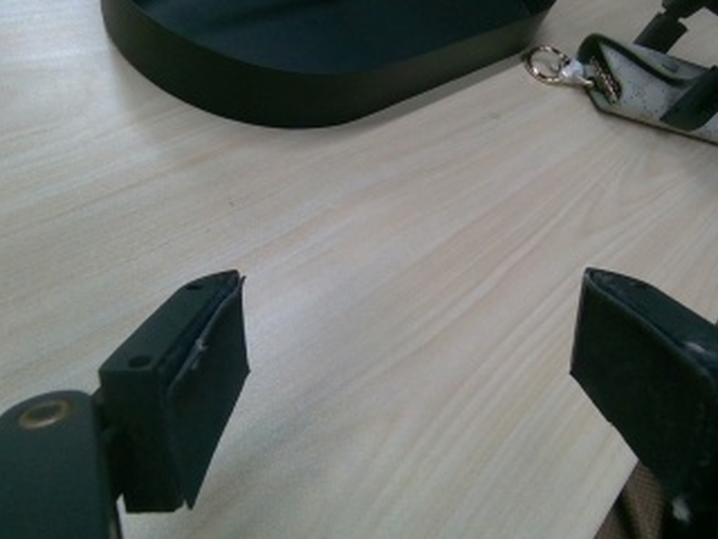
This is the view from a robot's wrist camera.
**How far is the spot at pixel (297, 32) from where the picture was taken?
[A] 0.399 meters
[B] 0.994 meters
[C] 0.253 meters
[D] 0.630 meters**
C

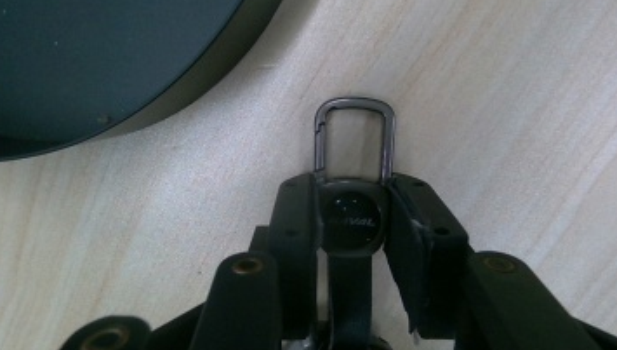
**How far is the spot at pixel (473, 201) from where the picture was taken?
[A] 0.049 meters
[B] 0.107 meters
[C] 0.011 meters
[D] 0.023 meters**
B

